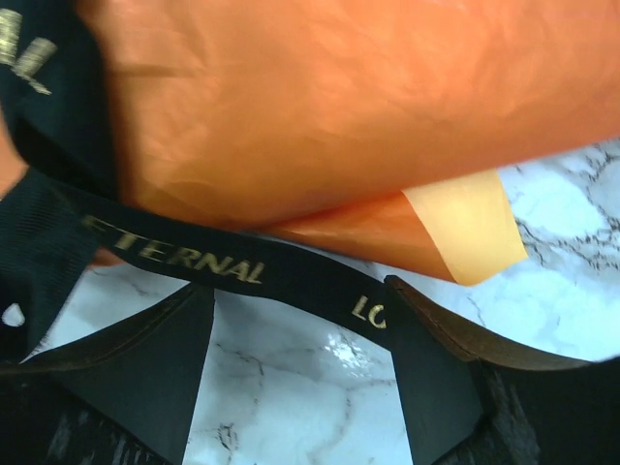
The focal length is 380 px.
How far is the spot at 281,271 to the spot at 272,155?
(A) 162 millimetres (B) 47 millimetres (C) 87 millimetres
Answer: B
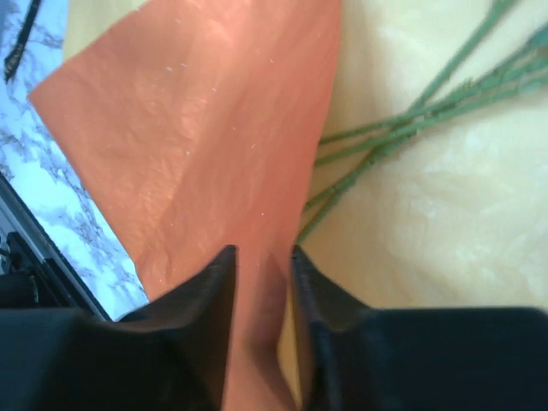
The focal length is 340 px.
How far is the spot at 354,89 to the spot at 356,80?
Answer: 5 millimetres.
